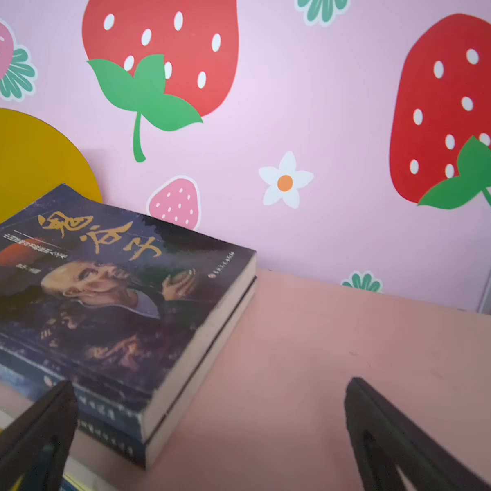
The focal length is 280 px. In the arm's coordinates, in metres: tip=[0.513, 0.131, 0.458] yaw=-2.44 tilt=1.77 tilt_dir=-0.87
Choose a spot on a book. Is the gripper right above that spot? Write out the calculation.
Book: at (91, 293)
Going straight down, the gripper lands at: (206, 480)
Error right in the image: about -0.068 m
Error up in the image: about 0.071 m
Image right, in the arm's axes = (cos(yaw), sin(yaw)) = (cos(-2.44), sin(-2.44)) = (-0.764, -0.645)
Image up, in the arm's axes = (-sin(yaw), cos(yaw)) = (0.645, -0.764)
Move = error right * image right + error up * image up = -0.068 * (-0.764, -0.645) + 0.071 * (0.645, -0.764) = (0.098, -0.010) m
Target = tip + move = (0.513, 0.131) + (0.098, -0.010) = (0.611, 0.121) m
Distance to move = sqrt(0.098^2 + (-0.010)^2) = 0.099 m
Lined up (within 0.02 m)? 0.099 >= 0.02, so no
